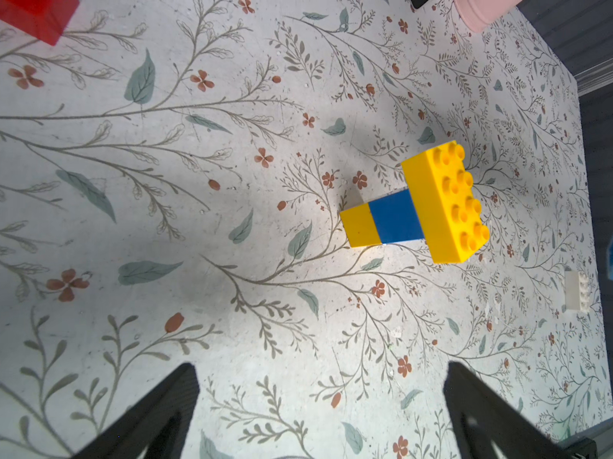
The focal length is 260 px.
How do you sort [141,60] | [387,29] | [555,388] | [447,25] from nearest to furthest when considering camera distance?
[141,60] → [387,29] → [447,25] → [555,388]

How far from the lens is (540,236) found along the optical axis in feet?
1.342

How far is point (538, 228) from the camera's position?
409 mm

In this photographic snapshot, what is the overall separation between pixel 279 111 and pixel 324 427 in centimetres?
23.3

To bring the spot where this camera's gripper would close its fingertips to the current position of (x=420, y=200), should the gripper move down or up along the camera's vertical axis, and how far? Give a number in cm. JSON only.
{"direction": "up", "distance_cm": 6.7}

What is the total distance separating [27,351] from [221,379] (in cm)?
9.4

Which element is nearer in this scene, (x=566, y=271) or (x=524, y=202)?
(x=524, y=202)

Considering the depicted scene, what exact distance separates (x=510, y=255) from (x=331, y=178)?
31.2cm

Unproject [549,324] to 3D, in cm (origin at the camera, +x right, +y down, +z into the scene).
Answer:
(38.5, 14.1, 38.7)

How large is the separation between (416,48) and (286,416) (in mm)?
383

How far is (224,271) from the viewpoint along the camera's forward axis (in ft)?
0.573

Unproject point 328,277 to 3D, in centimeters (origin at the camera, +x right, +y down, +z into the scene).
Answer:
(1.9, 3.7, 21.1)

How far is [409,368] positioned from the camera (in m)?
0.240

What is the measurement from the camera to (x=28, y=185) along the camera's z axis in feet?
0.448

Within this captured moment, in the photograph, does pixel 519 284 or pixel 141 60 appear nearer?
pixel 141 60

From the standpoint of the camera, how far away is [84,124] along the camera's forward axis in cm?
15.0

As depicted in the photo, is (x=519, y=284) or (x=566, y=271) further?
(x=566, y=271)

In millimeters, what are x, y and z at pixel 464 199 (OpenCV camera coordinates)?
(92, -16, 145)

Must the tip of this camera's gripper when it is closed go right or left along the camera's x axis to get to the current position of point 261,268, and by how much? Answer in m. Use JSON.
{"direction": "left", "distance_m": 0.036}

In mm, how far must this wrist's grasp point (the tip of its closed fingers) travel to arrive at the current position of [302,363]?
106

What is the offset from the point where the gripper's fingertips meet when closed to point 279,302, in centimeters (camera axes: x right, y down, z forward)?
(-2.4, 0.0, 9.4)

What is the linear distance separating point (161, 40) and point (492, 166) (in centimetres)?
41.3

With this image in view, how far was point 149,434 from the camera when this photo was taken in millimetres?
72

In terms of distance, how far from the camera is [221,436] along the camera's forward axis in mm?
162

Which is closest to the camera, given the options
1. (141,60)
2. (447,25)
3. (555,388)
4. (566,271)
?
(141,60)

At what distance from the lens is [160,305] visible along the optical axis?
156 millimetres

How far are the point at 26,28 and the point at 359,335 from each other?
275mm
